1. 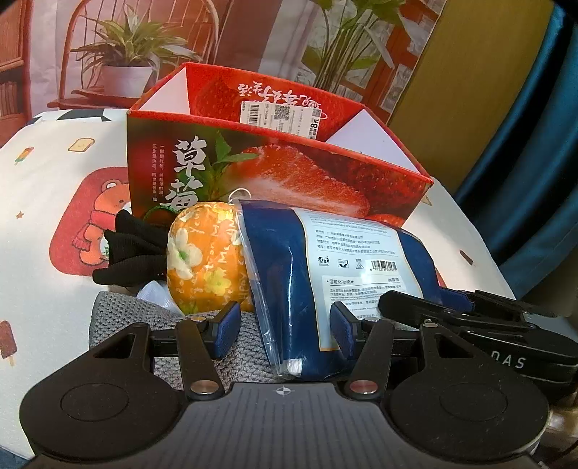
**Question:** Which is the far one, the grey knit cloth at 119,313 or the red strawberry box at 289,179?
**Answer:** The red strawberry box.

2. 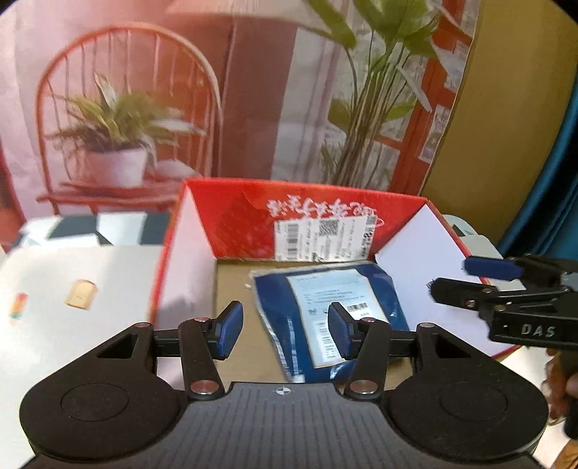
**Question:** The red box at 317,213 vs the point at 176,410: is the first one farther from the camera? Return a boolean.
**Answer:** True

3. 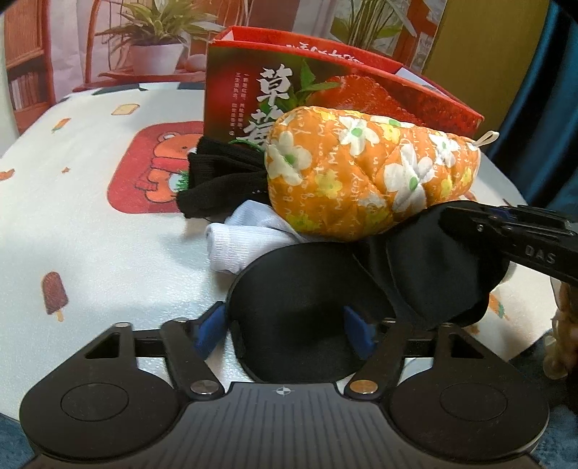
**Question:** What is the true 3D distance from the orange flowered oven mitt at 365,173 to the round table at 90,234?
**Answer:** About 215 millimetres.

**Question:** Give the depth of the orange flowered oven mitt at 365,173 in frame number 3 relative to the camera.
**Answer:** About 169 millimetres.

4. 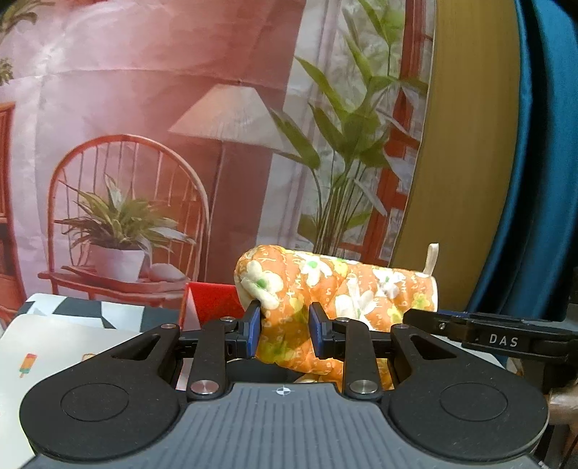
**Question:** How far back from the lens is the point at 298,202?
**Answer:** About 607 millimetres.

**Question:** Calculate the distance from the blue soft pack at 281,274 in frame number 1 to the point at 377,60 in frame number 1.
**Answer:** About 665 millimetres.

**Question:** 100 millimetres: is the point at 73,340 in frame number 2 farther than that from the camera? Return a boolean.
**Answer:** True

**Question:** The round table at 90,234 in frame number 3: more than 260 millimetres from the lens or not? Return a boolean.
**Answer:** False

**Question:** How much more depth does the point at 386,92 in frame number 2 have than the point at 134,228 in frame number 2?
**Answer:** About 65 millimetres.

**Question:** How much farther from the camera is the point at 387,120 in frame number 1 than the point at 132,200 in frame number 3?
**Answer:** 467 millimetres.

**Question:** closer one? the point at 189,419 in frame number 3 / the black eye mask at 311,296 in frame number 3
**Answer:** The point at 189,419 in frame number 3.

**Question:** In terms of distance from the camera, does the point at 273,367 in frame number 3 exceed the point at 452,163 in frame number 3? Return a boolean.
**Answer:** False

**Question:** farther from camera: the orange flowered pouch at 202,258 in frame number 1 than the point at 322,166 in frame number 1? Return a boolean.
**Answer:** False

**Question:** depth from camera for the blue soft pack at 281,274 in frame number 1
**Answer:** About 157 millimetres.

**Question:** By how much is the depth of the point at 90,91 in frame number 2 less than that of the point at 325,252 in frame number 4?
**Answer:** 333 millimetres.

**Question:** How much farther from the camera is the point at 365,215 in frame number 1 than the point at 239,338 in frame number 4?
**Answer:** 184 millimetres.

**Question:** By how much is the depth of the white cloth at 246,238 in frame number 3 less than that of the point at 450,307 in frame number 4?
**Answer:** 538 millimetres.

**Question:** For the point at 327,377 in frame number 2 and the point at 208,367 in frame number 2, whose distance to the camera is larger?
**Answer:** The point at 327,377 in frame number 2.

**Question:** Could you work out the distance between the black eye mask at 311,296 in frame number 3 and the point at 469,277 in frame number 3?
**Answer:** About 120 millimetres.

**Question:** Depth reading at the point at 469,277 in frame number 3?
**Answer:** About 161 millimetres.

